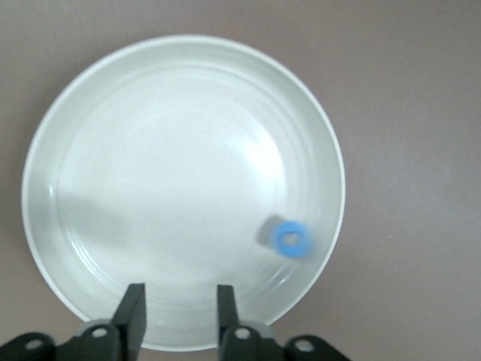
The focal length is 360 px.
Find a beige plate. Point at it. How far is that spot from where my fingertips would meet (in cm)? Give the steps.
Where the fingertips would meet: pixel (182, 307), depth ~ 16.4 cm
Beige plate: pixel (140, 119), depth ~ 22.2 cm
Ahead = object depth - fingertip depth = 22.2 - 16.4 = 5.8 cm
Right of the fingertips ~ -3.0 cm
Down from the fingertips ~ -9.5 cm
Total distance = sqrt(ahead**2 + right**2 + down**2) = sqrt(5.8**2 + (-3.0)**2 + (-9.5)**2) = 11.5 cm
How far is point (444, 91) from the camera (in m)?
0.26
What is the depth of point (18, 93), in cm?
21.5
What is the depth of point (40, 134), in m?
0.20
